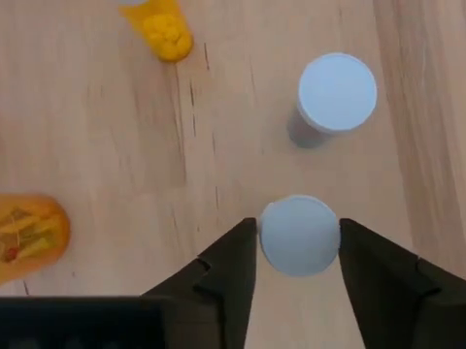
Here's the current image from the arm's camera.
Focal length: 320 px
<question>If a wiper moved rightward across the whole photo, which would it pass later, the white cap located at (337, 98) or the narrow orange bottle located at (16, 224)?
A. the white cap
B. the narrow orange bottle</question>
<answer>A</answer>
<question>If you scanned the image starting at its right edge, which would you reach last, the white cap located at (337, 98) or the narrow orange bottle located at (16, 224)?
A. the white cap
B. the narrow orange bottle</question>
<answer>B</answer>
